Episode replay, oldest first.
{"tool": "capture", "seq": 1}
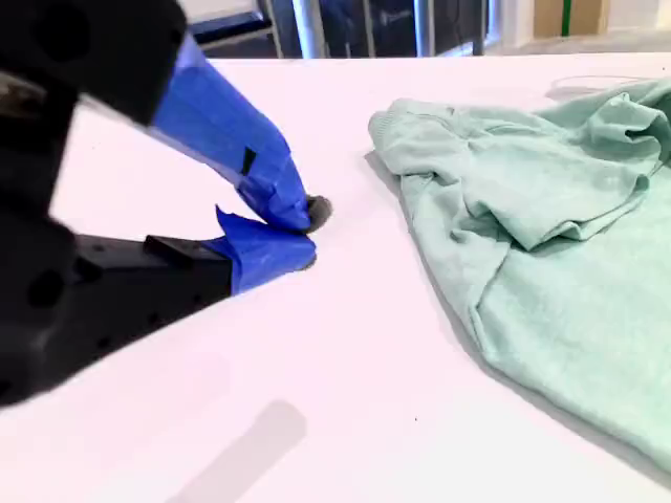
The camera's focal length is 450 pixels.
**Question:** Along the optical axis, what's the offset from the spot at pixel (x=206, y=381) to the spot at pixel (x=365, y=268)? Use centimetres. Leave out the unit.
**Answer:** 5.3

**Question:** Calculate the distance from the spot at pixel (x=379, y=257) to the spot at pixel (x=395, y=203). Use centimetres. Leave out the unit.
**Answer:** 6.6

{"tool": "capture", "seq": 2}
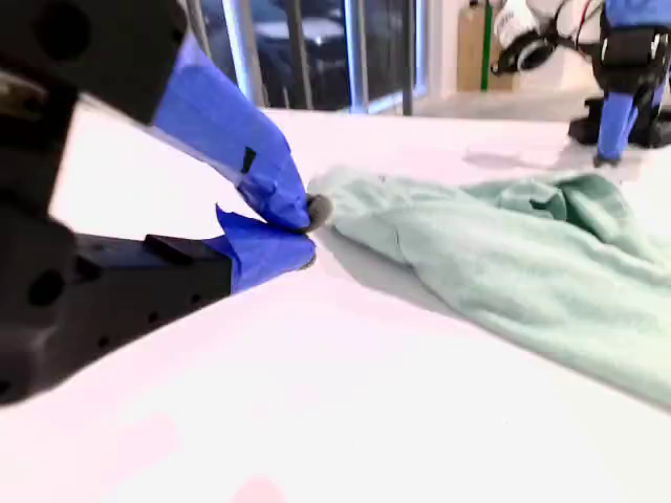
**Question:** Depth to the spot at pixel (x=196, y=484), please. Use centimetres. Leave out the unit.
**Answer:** 14.9

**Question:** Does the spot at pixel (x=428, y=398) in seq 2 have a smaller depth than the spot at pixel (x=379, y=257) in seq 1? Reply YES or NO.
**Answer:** YES

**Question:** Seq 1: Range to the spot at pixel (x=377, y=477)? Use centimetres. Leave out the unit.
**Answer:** 12.1

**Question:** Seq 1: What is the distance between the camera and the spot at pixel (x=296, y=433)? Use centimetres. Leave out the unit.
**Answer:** 13.6

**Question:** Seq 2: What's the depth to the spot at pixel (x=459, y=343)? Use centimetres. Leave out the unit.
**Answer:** 19.8

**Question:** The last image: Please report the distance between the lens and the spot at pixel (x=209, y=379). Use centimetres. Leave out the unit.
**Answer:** 19.2

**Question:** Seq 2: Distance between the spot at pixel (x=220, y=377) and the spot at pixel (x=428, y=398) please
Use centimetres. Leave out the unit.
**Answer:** 8.8

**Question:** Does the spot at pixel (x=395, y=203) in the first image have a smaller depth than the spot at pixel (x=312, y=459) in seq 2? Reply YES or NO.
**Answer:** NO

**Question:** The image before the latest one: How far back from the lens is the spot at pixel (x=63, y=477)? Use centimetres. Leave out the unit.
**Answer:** 13.3

